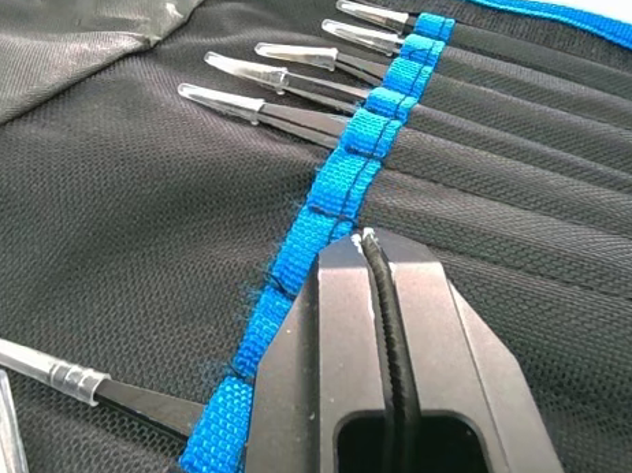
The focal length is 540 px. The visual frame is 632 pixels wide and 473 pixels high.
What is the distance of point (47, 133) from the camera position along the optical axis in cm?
13.3

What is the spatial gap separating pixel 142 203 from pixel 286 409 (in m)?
0.077

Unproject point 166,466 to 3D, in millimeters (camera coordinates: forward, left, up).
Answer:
(88, 24, -37)

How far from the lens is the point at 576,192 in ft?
0.440

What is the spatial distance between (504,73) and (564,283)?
3.47 inches

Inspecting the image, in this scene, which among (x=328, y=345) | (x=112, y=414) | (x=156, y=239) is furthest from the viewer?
(x=156, y=239)

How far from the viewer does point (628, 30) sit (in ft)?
0.616

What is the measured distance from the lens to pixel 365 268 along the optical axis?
7.9 centimetres

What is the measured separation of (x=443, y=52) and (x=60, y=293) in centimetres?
13.5

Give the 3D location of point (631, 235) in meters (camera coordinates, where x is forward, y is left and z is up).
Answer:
(0.125, -0.074, 0.000)

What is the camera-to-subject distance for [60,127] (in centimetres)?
13.5

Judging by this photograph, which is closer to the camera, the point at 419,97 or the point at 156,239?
the point at 156,239

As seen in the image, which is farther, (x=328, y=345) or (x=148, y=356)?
(x=148, y=356)

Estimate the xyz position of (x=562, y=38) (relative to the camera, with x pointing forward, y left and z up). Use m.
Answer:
(0.185, -0.087, 0.070)

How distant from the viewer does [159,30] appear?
172 mm

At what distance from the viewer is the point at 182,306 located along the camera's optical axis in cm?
10.9

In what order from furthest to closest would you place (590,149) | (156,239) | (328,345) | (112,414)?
1. (590,149)
2. (156,239)
3. (112,414)
4. (328,345)

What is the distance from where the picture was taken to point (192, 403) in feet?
0.308

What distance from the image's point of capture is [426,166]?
13.5 centimetres

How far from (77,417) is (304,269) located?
4.9 centimetres

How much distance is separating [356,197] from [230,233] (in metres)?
0.030

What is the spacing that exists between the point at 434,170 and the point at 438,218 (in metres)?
0.019

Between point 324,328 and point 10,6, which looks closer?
point 324,328
